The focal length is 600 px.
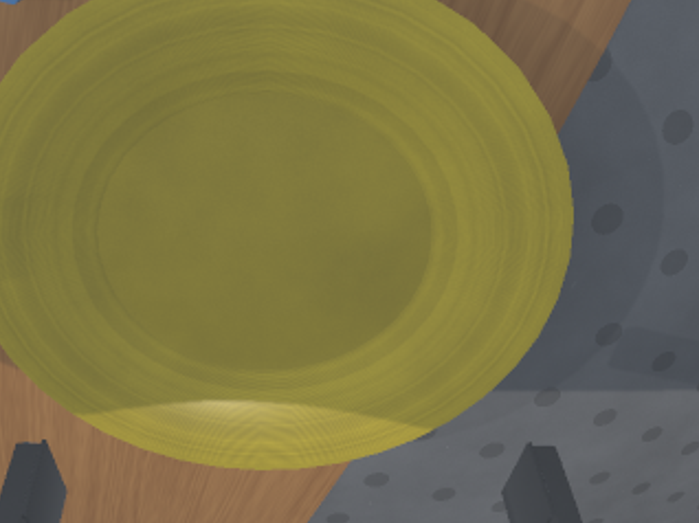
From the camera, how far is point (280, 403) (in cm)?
22.4

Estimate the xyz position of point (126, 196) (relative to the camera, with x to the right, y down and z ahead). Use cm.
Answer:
(-6.6, -2.1, 17.2)

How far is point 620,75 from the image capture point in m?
0.167

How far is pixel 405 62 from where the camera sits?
0.147m

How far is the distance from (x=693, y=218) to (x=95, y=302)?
8.53 inches

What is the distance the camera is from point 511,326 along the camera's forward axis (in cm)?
19.9

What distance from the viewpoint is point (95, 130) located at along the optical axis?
153mm

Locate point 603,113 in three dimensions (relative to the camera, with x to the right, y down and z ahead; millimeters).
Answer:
(79, -48, 174)

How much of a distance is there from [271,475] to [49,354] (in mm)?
127

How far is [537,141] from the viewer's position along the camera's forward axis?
0.512 ft

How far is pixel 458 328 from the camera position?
206 mm

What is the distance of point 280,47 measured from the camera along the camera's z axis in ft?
0.475

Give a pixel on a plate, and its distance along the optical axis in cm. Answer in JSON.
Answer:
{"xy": [264, 212], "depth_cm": 18.0}
